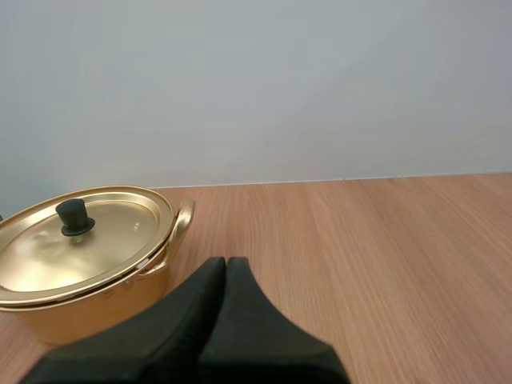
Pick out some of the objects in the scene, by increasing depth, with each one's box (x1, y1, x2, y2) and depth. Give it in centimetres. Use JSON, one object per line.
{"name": "gold metal pot", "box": [0, 186, 194, 345], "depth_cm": 24.3}
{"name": "gold pot lid", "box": [0, 186, 174, 306], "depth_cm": 26.1}

